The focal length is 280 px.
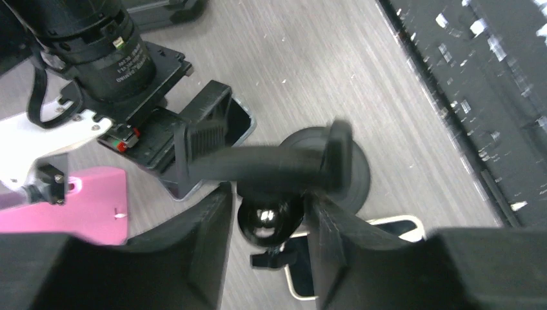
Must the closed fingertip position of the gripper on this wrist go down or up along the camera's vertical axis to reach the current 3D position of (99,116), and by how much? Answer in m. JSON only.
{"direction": "up", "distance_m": 0.047}

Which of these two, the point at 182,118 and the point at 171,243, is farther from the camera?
the point at 182,118

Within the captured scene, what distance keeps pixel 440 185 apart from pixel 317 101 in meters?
0.158

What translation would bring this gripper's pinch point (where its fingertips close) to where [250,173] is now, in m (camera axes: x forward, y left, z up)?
(-0.036, 0.006, 0.011)

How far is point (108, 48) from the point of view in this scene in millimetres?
178

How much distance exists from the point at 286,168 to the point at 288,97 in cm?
23.2

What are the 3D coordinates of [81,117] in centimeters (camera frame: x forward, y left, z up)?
(20.0, 13.9, 2.7)

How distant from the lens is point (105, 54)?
180 mm

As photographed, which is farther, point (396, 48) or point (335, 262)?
point (396, 48)

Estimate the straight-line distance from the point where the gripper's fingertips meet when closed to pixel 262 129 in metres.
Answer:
0.196

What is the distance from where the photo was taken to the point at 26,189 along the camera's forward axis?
0.180 metres

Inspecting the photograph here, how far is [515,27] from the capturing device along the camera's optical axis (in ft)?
0.874

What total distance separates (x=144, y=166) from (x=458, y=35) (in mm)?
321

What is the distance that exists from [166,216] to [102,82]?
0.748ft

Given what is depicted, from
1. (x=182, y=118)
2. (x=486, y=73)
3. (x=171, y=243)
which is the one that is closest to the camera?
(x=171, y=243)

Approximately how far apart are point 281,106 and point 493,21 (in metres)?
0.228

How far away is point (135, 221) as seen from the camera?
389 mm

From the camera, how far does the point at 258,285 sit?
1.116ft

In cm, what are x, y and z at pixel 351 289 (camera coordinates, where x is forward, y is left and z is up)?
(6.6, -1.9, -3.2)

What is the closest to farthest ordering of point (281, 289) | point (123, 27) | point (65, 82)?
point (123, 27), point (281, 289), point (65, 82)

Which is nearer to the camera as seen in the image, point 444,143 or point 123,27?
point 123,27

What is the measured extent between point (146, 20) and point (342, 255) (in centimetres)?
38.7

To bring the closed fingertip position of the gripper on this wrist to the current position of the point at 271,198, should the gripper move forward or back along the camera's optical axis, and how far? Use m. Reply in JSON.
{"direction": "back", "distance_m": 0.027}

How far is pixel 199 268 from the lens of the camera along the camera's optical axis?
8.4 cm

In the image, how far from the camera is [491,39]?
10.73 inches

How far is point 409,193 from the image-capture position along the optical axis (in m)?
0.295

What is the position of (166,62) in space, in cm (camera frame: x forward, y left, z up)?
(23.0, 8.9, 7.7)
